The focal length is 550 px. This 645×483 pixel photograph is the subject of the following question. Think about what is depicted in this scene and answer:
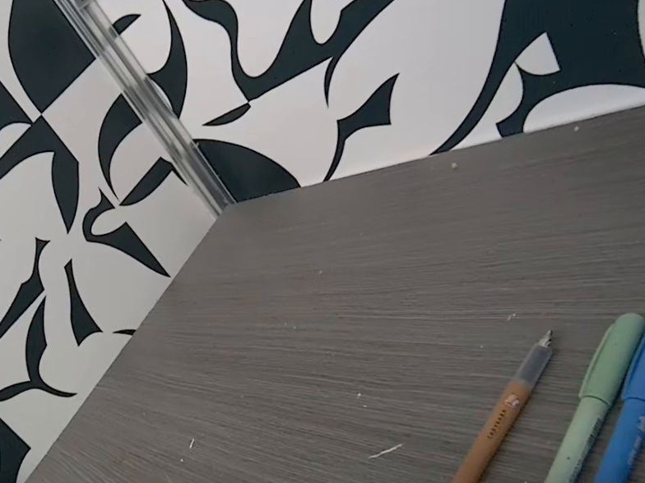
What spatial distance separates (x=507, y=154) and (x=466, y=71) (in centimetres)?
9.7

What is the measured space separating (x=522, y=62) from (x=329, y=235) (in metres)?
0.221

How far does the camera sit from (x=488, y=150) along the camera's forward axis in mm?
623

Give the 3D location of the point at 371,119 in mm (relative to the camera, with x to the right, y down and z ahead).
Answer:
(46, -131, 720)

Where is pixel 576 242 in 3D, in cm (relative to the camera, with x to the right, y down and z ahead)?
(16.3, 0.4, 47.9)

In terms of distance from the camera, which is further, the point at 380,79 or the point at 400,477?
the point at 380,79

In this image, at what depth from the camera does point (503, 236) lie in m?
0.519

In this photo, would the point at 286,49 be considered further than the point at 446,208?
Yes

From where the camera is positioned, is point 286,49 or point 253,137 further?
point 253,137

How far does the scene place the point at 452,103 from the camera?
2.203 feet

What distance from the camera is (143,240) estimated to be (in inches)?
32.57

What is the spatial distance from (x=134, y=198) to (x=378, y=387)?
519 mm

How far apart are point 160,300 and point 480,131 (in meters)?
0.423

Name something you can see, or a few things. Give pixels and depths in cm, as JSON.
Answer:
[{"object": "uncapped orange-brown pen", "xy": [497, 423], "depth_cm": 37.9}]

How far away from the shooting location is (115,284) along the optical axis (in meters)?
0.786

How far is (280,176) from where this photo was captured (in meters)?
0.842

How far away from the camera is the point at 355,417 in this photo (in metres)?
0.439

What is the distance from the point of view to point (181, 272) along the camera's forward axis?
78.9 centimetres
